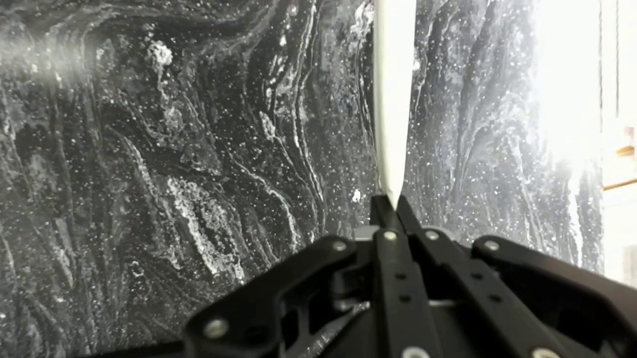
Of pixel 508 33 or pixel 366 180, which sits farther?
pixel 366 180

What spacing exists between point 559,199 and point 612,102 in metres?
0.07

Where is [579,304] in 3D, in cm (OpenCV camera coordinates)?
(6.9, 3.3, 9.9)

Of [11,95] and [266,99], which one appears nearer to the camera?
[266,99]

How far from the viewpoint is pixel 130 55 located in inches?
9.47

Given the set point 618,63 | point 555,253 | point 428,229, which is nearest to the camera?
point 428,229

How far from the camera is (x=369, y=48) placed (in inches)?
8.69

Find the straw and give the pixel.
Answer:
(395, 94)

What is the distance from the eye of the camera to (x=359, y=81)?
0.23 meters

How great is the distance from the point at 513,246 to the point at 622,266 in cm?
20.3

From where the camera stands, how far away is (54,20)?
0.24 meters

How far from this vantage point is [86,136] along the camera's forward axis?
268 mm

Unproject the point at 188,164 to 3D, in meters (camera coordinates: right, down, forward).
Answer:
(-0.097, -0.012, 0.266)

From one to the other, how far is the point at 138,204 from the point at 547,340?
284 millimetres

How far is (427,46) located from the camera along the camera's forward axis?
0.710ft

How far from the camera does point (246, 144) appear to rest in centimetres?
25.4

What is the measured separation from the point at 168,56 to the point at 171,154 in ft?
0.22

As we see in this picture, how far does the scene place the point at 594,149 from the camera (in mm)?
227
